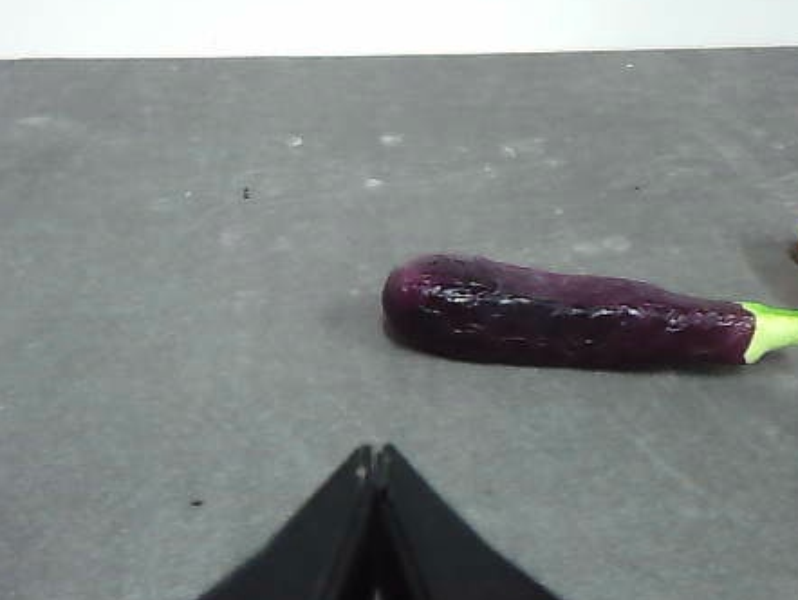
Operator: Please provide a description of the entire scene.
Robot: A glossy purple eggplant with a green stem end lies on a grey, lightly marked surface, with a white area beyond the surface's far edge. The dark tips of a gripper are visible at the bottom, and a small part of a dark object appears at the right edge.
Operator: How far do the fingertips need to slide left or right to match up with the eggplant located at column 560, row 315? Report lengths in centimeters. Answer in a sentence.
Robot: The side offset from the fingertips to the eggplant located at column 560, row 315 works out to 7.6 centimetres right.
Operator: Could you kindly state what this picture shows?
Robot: The picture shows a purple eggplant lying on a grey surface in front of the dark jaws of a gripper.
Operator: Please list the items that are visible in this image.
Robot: Eggplant, dark gripper tips, grey surface, partial dark object
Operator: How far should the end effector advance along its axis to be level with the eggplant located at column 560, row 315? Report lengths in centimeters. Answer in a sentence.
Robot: Only counting the approach direction, the eggplant located at column 560, row 315 is forward of the fingertip plane by 19.7 centimetres.
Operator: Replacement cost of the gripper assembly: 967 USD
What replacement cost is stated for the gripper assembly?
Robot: 967 USD
